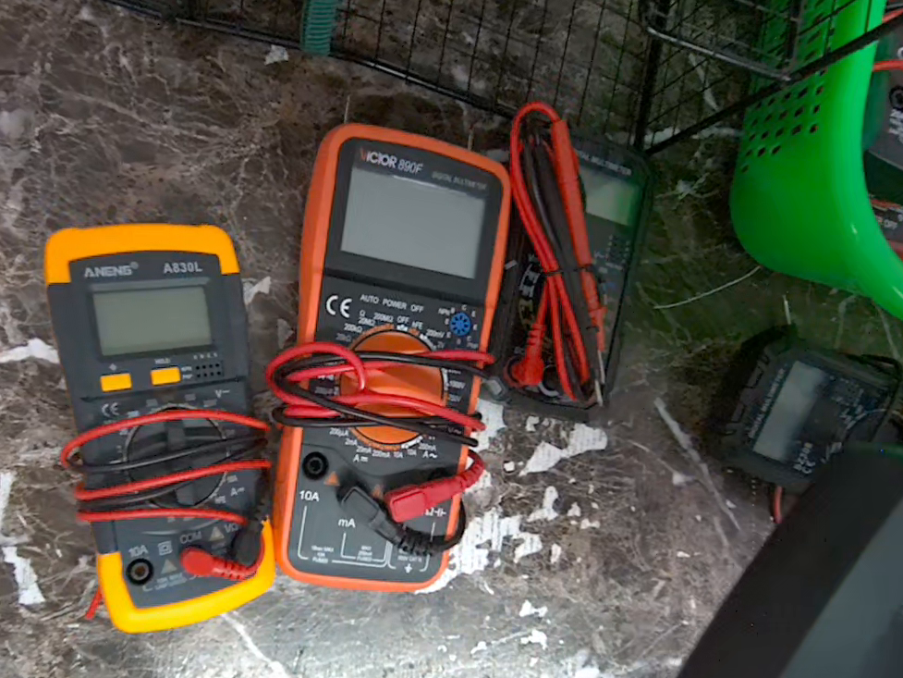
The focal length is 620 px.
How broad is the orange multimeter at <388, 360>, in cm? 7.9cm.
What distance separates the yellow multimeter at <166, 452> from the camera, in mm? 223mm.
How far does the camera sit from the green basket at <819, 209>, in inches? 9.4in.
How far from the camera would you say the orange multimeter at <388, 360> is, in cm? 23.7cm.
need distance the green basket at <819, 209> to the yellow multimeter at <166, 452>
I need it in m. 0.262m.
